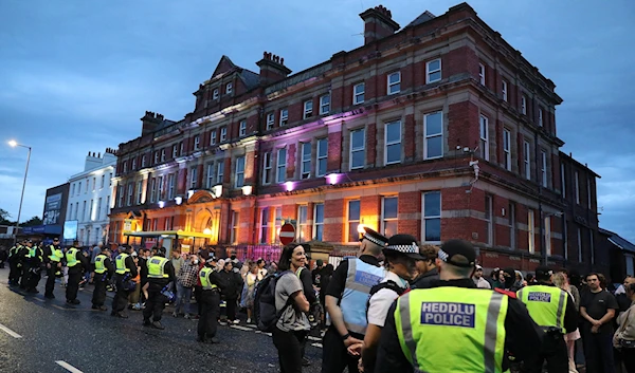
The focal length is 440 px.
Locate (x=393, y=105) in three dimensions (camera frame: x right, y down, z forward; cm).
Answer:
(353, -381, 2058)

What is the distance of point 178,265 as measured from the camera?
17656mm

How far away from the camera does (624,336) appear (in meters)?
6.61

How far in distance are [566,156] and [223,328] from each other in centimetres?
2332

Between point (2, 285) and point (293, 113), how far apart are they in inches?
658

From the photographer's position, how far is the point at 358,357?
4.19m

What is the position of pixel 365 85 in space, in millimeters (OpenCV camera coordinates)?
(2436, -5141, 22297)

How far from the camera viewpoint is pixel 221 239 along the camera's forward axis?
91.1 feet

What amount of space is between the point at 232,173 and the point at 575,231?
841 inches

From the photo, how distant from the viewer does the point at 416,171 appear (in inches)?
757

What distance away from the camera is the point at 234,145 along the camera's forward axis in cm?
2911

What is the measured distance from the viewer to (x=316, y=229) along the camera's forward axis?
23531 millimetres

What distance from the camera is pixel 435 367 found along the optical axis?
261 cm

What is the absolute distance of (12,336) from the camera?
29.1ft

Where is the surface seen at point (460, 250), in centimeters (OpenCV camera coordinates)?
(93, 42, 287)

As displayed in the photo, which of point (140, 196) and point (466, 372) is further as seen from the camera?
point (140, 196)

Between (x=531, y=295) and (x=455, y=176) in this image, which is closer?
(x=531, y=295)

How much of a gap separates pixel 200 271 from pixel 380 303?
32.2 feet

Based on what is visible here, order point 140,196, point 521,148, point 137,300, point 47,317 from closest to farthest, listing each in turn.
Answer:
1. point 47,317
2. point 137,300
3. point 521,148
4. point 140,196

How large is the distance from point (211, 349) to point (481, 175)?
41.7 feet

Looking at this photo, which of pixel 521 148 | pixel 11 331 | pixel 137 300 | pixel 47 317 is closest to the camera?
pixel 11 331

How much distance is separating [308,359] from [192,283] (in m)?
6.07

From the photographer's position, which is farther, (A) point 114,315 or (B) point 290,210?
(B) point 290,210
